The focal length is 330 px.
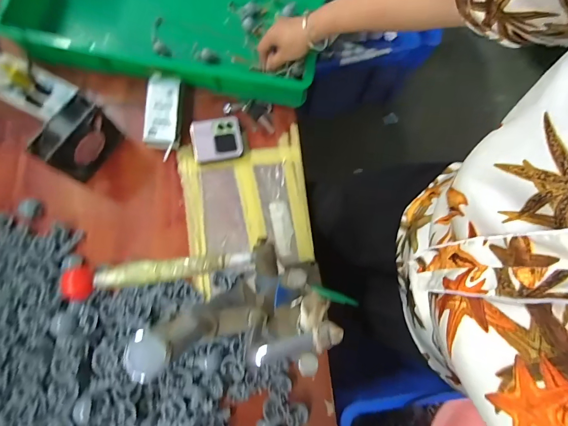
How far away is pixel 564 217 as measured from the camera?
194 mm

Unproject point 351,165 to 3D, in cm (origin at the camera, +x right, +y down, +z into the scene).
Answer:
(37.7, -26.9, 184.6)

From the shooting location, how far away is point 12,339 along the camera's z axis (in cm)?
51.1

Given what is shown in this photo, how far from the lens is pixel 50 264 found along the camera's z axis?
1.844 feet

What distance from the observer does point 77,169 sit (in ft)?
1.852

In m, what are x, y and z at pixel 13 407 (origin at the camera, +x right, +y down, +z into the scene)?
(-0.390, 0.281, 0.474)

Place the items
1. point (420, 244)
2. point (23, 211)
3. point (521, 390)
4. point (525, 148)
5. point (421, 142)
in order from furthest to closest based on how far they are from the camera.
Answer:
point (421, 142), point (23, 211), point (420, 244), point (525, 148), point (521, 390)

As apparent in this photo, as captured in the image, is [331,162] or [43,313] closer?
[43,313]

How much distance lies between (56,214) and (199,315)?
0.414 m

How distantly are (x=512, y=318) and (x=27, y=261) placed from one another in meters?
0.681

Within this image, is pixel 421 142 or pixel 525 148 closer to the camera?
pixel 525 148

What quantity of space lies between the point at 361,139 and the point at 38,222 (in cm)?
150.4

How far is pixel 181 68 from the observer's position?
1.957 feet

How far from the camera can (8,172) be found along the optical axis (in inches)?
24.75

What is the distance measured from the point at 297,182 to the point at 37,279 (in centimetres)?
47.4

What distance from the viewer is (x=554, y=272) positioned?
20.1 cm

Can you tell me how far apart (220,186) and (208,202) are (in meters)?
0.039

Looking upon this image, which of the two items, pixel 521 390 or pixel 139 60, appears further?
pixel 139 60

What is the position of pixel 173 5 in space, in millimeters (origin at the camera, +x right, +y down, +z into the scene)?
(-244, -460, 729)

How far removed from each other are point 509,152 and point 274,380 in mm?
477

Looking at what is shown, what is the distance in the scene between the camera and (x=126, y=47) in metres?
0.592

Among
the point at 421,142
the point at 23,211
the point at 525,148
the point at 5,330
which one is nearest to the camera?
the point at 525,148

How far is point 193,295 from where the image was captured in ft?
1.844
